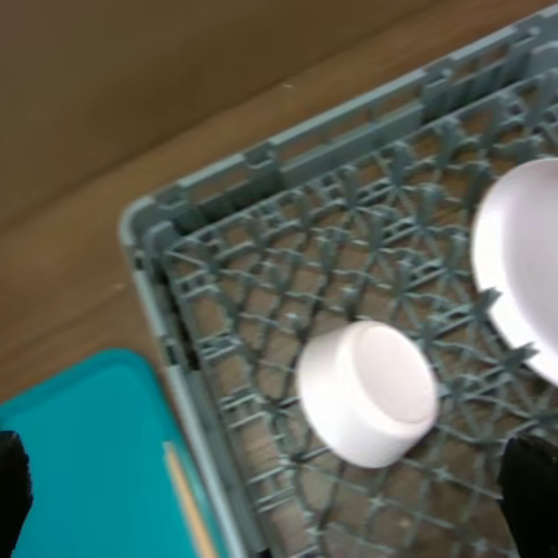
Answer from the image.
[request] Would the white cup be right of centre in a horizontally flipped copy of this image?
A: no
B: yes
[reply] A
[request] With columns numbered from the right edge, is the column shift that would bring the white cup to the centre negative or positive?
A: negative
B: positive
[reply] B
